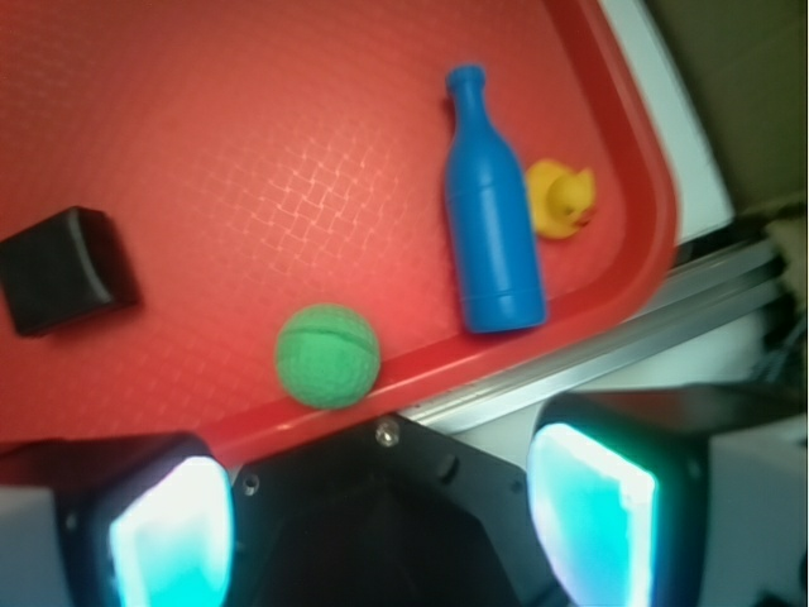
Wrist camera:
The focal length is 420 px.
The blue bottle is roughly 3.2cm across.
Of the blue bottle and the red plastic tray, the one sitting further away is the red plastic tray.
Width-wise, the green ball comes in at 3.9cm.
